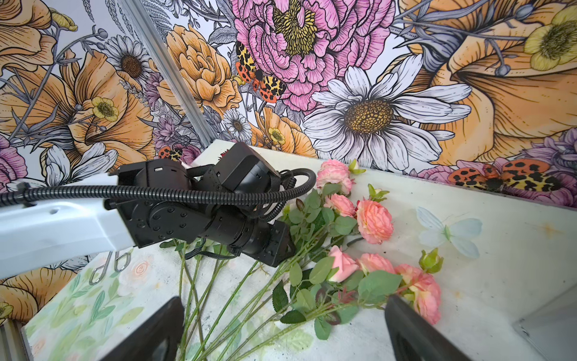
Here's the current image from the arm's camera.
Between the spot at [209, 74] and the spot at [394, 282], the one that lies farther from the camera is the spot at [209, 74].
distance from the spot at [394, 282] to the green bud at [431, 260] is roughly 0.076 m
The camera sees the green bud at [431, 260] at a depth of 0.307 m.
